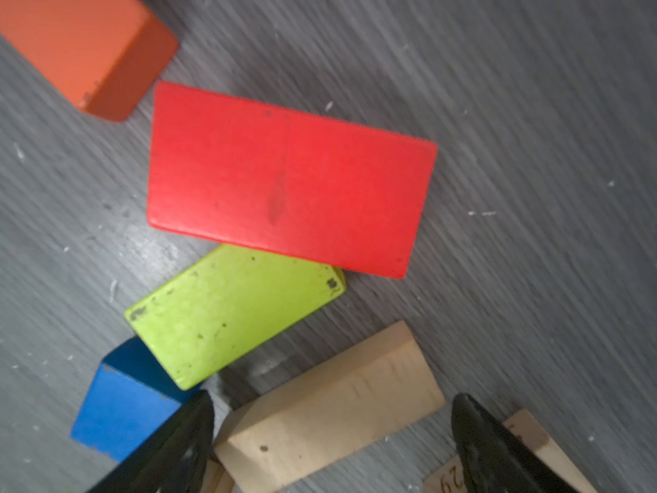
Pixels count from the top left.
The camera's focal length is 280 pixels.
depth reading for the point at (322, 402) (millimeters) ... 88
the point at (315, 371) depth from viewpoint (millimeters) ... 97
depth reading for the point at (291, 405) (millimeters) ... 89
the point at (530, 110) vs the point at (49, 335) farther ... point at (49, 335)
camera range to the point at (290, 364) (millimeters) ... 101
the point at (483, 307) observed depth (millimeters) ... 92
